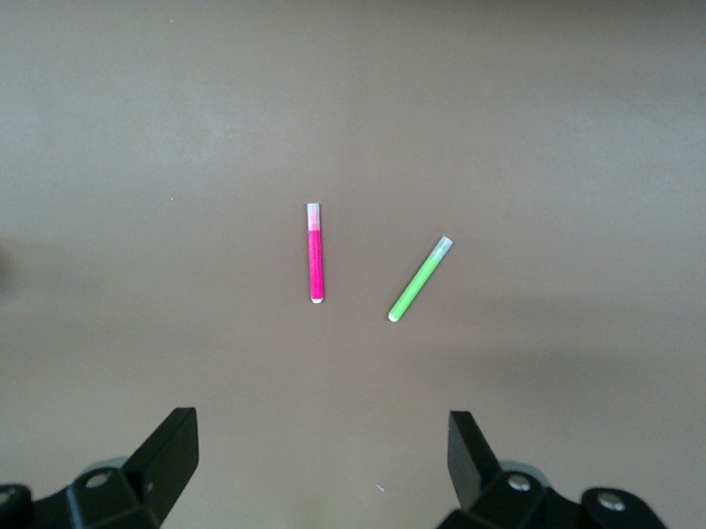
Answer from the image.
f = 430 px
**Question:** For the next grasp on the magenta pen, shift left or shift right?
**Answer:** left

**Question:** In the wrist image, what vertical offset does the magenta pen have from the end effector's pointing axis, in centimetres?
**Answer:** up by 2.9

